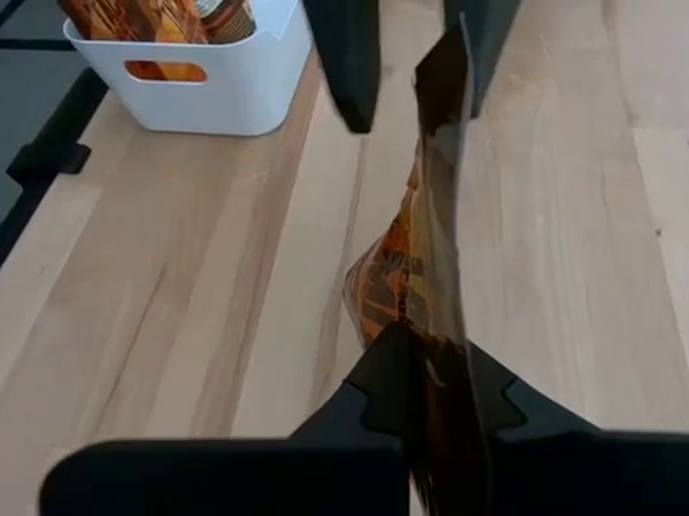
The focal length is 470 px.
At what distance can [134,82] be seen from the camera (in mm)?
330

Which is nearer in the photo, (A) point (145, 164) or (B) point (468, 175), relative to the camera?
(B) point (468, 175)

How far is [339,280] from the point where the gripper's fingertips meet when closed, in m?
0.18

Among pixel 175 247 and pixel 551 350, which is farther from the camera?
pixel 175 247

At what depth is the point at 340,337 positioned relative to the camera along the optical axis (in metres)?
0.26

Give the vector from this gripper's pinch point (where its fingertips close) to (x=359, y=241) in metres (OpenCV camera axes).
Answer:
(-0.007, -0.029, 0.188)

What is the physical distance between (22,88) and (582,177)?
6.742ft

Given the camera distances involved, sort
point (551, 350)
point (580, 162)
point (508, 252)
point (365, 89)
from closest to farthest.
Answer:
point (365, 89) < point (551, 350) < point (508, 252) < point (580, 162)

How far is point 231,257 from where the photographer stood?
11.87 inches

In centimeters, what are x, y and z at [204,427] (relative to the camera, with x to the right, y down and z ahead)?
(-7.3, 8.9, 24.7)

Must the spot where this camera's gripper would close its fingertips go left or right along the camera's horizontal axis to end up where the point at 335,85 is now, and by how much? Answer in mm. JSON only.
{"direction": "left", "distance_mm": 18}

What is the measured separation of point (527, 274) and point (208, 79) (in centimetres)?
24.2

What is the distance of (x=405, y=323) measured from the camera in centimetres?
10.1

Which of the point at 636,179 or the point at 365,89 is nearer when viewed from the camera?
the point at 365,89

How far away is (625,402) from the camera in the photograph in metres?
0.23

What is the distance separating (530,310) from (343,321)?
0.11 meters

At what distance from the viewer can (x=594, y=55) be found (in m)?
0.36

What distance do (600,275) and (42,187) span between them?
1.276 feet

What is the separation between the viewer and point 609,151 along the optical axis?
312 millimetres

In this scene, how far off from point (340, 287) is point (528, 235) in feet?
0.40

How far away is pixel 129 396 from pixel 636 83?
0.41 metres

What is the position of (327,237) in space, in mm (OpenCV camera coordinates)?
(-10, -13, 301)

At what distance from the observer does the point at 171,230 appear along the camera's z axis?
1.047ft

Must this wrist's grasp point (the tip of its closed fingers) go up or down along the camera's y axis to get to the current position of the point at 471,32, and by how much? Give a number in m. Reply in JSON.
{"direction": "up", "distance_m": 0.053}

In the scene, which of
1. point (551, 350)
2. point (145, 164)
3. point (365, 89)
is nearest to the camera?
point (365, 89)

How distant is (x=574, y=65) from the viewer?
0.36 metres

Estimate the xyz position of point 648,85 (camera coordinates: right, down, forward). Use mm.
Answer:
(232, -132, 341)
